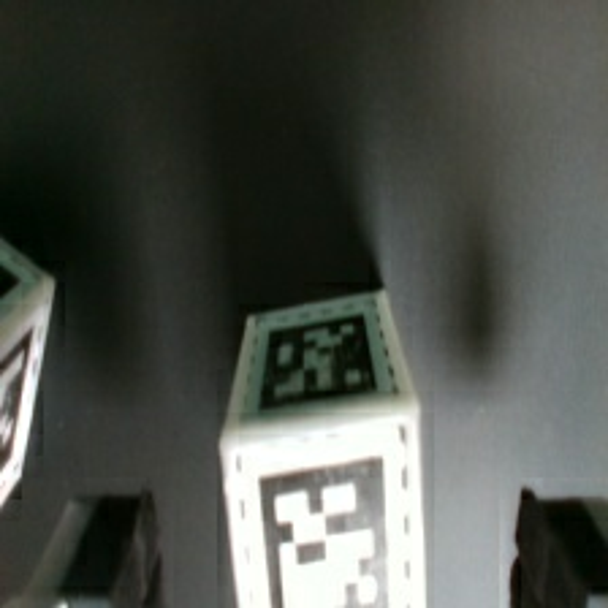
Operator: What depth does the camera see the spot at pixel 139,164 at? [centimetres] Just the number.
Robot: 8.9
Operator: What's the distance to the spot at pixel 248,441 from the camera position? [centimetres] Just the number.
Robot: 6.7
Operator: At what distance from the camera does the spot at pixel 253,541 appear? [centimetres] Just the number.
Robot: 7.0
Operator: what's the real distance the spot at pixel 139,164 to the spot at pixel 253,541
[centimetres] Just the number.
Robot: 5.0
Operator: How far from the camera would you say the spot at pixel 384,384 is? [centimetres] Just the number.
Robot: 7.1
